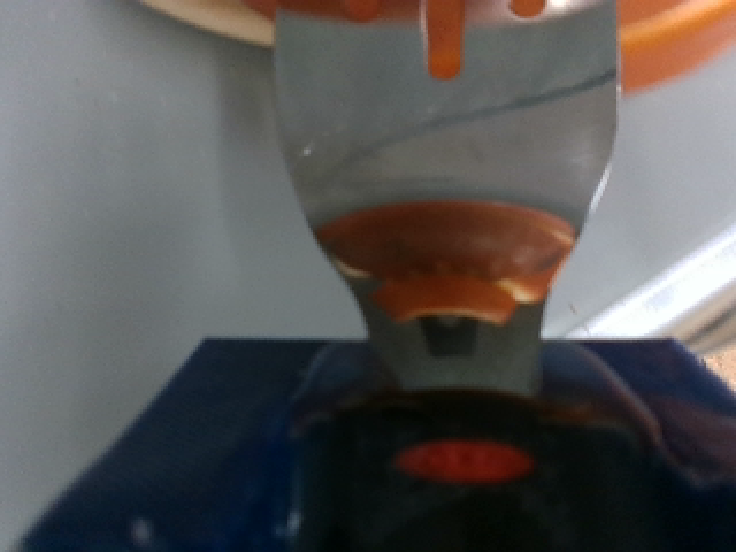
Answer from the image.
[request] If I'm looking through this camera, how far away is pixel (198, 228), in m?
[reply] about 0.146m
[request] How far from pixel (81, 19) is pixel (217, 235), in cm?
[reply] about 5.7cm
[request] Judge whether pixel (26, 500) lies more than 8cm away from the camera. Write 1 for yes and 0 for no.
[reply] 1
